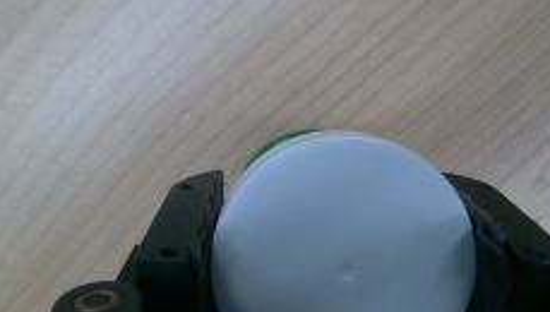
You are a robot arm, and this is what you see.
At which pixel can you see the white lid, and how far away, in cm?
(342, 277), 8.6 cm

